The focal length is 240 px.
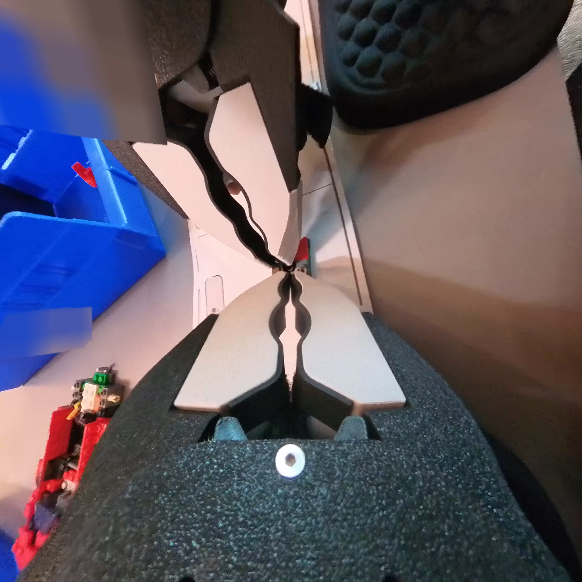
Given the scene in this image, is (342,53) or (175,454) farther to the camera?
(342,53)

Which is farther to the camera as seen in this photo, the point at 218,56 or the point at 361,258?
the point at 361,258

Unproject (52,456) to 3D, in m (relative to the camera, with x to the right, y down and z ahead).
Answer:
(-0.206, 0.142, 0.211)

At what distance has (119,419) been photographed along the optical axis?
62mm

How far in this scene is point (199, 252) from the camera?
0.672 ft

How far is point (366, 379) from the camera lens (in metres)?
0.070

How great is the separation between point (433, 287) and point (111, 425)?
14.7 cm

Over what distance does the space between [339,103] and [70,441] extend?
1.170ft

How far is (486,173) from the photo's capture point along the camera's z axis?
0.430ft

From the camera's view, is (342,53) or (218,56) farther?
(342,53)

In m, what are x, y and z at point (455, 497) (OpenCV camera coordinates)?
(0.030, 0.038, 0.044)

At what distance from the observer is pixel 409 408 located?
0.063 metres

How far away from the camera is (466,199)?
0.133m

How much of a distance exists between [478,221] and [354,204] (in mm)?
67

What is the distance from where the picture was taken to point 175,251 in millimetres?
218

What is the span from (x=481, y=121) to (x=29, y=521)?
427mm

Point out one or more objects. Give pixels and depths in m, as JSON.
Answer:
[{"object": "red model", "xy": [66, 441], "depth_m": 0.218}]

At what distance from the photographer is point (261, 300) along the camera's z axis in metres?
0.103
